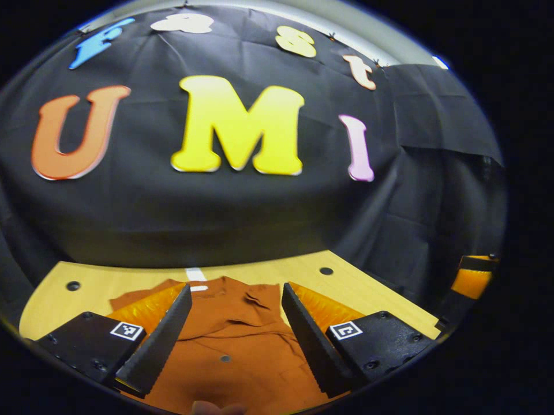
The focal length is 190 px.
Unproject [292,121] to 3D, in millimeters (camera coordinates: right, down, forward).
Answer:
(56, -283, 490)

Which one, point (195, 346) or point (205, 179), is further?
point (205, 179)

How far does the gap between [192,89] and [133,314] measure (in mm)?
515

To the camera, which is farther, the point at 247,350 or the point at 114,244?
the point at 114,244

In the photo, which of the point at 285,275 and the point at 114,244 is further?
the point at 285,275

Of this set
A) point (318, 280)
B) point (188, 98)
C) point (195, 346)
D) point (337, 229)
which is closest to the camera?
point (195, 346)

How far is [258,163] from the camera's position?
47.2 centimetres

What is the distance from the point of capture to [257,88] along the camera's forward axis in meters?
0.422

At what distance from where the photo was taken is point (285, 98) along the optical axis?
468 millimetres

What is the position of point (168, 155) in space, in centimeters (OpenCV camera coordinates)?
(-24.5, -14.1, 35.9)

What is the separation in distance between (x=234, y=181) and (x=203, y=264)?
297mm

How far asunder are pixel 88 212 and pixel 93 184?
0.095 m

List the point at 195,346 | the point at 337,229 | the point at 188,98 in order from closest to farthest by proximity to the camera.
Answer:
1. the point at 195,346
2. the point at 188,98
3. the point at 337,229

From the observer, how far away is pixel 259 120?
444mm

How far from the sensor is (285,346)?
26.9 cm

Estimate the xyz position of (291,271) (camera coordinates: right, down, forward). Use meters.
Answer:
(0.052, 0.231, 0.563)

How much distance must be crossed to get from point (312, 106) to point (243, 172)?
1.160ft

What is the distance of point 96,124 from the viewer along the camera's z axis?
9.46 inches

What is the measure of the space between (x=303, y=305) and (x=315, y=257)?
61.0cm

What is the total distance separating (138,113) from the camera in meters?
0.295

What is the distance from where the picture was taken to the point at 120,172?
308 mm

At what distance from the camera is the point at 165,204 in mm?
382

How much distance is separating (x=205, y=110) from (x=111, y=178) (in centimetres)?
30.3
